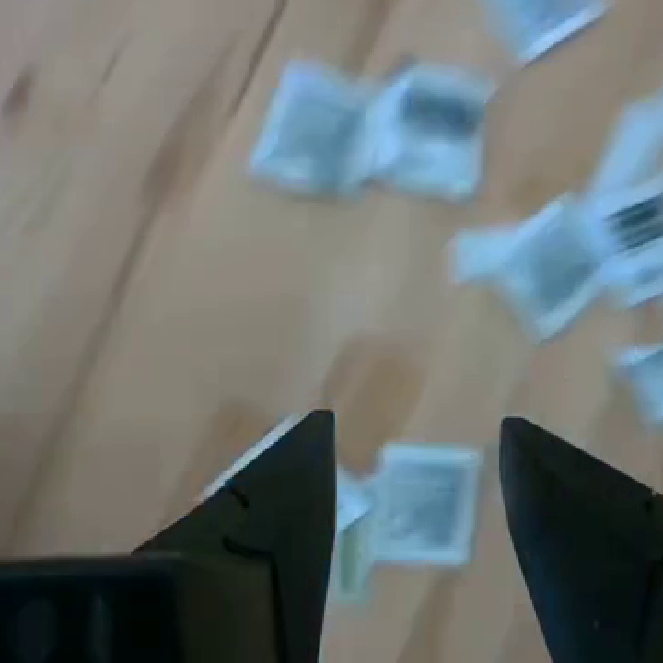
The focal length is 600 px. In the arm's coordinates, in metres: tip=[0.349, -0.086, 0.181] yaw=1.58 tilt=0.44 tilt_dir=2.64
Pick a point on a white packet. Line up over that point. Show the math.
White packet: at (312, 157)
Where the gripper would land: (312, 391)
Offset right in the picture ≈ -0.001 m
Offset up in the picture ≈ 0.107 m
Picture right, in the arm's axes = (cos(yaw), sin(yaw)) = (cos(1.58), sin(1.58)) = (-0.009, 1.000)
Picture up, in the arm's axes = (-sin(yaw), cos(yaw)) = (-1.000, -0.009)
Move = offset right × picture right + offset up × picture up = -0.001 × (-0.009, 1.000) + 0.107 × (-1.000, -0.009) = (-0.107, -0.002) m
Target = tip + move = (0.349, -0.086) + (-0.107, -0.002) = (0.242, -0.088) m
Length of the move = √((-0.107)² + (-0.002)²) = 0.107 m
Lined up to begin with (within 0.02 m)? 0.107 ≥ 0.02, so no
